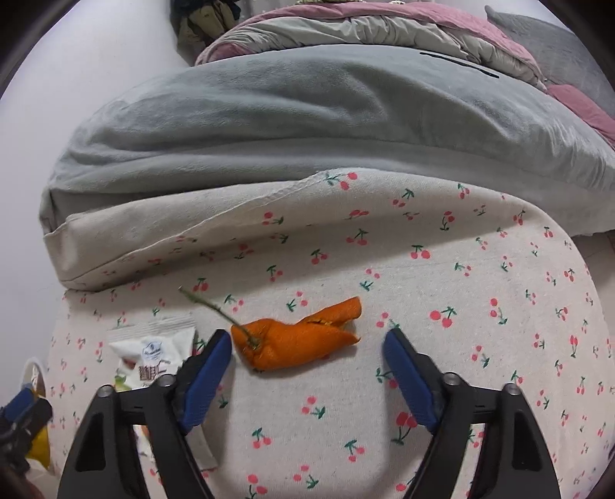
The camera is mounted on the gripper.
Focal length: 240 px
Which is nearer to us in this shot, the point at x=203, y=233 or the point at x=280, y=453?
=> The point at x=280, y=453.
distance from camera to the point at x=337, y=382?
=> About 11.3 cm.
Do you think the point at x=487, y=403 or the point at x=392, y=204 is closer to the camera?
=> The point at x=487, y=403.
How far away does the point at x=187, y=269 sit from the point where this was shot?
=> About 16.5 cm.
